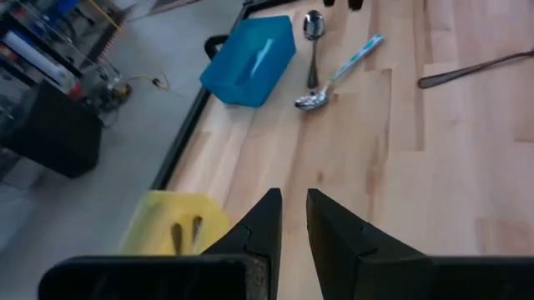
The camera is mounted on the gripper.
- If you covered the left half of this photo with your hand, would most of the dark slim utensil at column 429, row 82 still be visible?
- yes
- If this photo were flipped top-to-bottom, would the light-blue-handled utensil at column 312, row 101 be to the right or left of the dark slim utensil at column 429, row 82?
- left
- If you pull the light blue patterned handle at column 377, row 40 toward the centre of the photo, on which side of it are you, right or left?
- left
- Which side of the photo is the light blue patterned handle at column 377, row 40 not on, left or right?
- left
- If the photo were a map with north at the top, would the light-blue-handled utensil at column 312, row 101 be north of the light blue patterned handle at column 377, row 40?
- no
